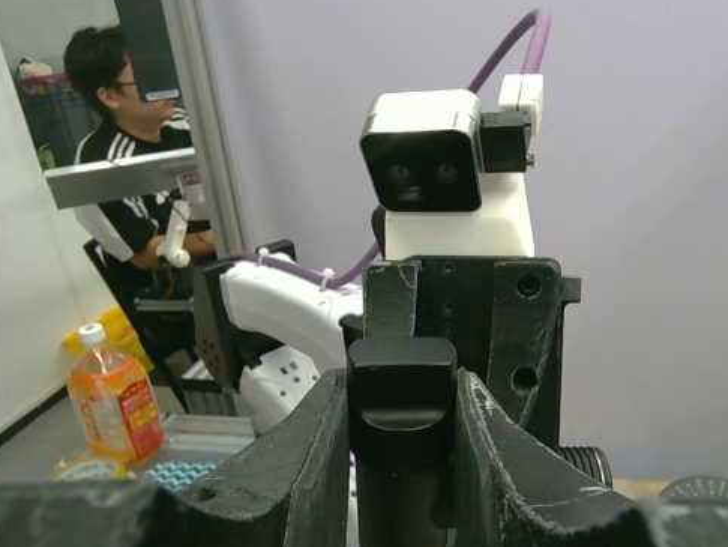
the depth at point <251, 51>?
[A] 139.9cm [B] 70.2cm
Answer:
B
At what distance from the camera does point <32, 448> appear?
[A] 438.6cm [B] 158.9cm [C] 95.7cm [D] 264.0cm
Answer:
D
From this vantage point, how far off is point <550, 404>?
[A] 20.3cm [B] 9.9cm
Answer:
A
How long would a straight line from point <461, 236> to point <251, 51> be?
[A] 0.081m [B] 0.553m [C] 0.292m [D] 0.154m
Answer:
B
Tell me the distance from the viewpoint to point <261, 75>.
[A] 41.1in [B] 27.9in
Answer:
B
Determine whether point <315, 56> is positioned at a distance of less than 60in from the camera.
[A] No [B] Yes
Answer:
B
